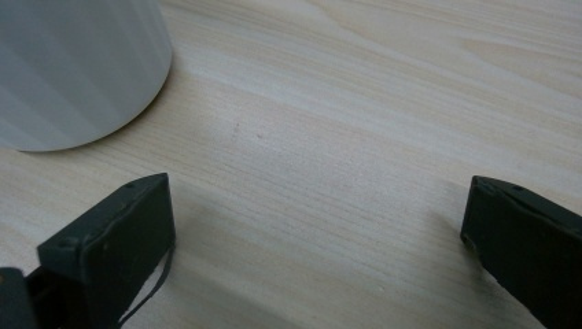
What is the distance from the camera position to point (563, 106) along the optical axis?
0.12 meters

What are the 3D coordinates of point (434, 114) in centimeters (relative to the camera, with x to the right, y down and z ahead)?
(5.9, -2.0, 12.1)

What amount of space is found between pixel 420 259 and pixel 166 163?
0.309 feet

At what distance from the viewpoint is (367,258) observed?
0.312 ft

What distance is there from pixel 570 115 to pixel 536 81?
0.065ft

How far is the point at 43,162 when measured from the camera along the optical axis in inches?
4.36

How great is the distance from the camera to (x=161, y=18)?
0.391ft

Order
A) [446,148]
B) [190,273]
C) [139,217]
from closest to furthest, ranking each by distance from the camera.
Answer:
[139,217]
[190,273]
[446,148]

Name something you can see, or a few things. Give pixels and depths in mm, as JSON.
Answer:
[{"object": "mug", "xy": [76, 67], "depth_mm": 87}]

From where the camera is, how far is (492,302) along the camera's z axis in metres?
0.09

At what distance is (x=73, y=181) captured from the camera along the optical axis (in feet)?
0.35

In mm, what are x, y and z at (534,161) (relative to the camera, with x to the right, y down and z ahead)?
(92, -1, 112)

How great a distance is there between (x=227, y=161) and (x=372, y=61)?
0.08 m

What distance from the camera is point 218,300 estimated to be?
0.293ft

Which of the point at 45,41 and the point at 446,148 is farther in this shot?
the point at 446,148

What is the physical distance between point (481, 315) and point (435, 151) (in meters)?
0.06

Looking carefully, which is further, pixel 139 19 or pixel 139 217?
pixel 139 19

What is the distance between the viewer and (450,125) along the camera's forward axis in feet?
0.39
